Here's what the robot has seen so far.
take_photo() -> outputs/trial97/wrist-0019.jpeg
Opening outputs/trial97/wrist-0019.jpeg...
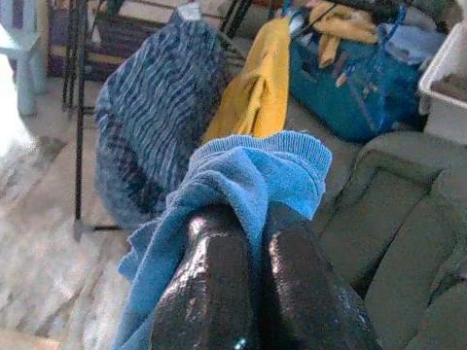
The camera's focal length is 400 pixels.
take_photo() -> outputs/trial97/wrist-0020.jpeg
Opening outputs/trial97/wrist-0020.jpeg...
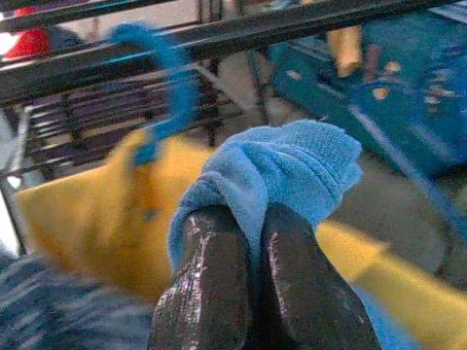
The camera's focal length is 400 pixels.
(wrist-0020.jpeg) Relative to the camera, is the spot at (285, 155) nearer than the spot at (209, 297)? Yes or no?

No.

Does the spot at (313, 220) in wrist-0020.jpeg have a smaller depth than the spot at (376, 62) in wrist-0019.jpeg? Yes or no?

Yes.

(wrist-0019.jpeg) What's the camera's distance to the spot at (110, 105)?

Roughly 20.6 inches.

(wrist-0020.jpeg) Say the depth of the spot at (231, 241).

Roughly 2.8 inches.

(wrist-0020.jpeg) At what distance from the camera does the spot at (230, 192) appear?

Roughly 3.3 inches.

